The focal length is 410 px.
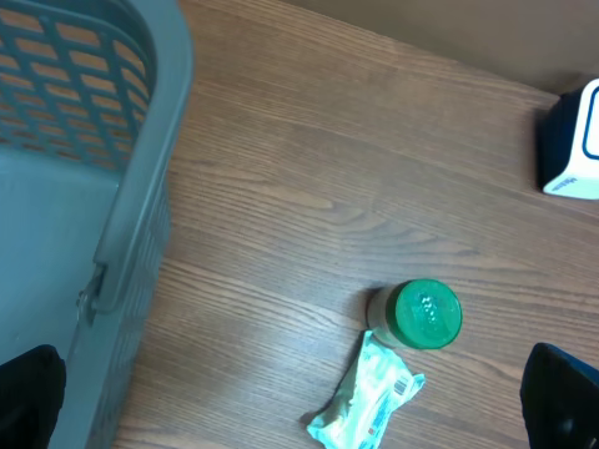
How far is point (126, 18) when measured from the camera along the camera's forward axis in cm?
20.2

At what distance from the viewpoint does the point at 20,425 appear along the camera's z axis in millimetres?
75

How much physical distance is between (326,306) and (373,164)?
184mm

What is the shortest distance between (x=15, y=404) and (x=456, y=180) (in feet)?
1.697

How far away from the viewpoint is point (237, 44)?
0.518 meters

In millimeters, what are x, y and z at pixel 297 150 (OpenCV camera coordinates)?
(-3, -90, 495)

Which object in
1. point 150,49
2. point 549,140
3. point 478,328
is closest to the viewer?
point 150,49

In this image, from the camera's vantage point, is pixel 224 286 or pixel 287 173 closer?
pixel 224 286

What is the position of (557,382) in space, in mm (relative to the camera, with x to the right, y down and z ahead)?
(54, 33, 87)

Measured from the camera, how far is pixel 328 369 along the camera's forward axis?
437 mm

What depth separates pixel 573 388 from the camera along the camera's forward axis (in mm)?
82

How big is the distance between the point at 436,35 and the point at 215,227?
1.263 ft

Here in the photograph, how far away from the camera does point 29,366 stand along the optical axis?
77 mm

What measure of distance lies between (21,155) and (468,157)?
52.0 cm

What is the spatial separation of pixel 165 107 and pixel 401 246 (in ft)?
1.182

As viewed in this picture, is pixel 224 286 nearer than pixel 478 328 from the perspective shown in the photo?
Yes

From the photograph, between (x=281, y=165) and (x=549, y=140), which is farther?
(x=549, y=140)

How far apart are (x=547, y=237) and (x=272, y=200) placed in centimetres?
34.5

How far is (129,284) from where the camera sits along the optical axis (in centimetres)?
17.8

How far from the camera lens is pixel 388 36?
0.558 m

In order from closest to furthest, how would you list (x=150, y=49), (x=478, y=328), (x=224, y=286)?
1. (x=150, y=49)
2. (x=224, y=286)
3. (x=478, y=328)

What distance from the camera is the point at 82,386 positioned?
0.169 m

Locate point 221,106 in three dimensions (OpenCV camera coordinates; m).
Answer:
(-0.096, -0.145, 0.493)
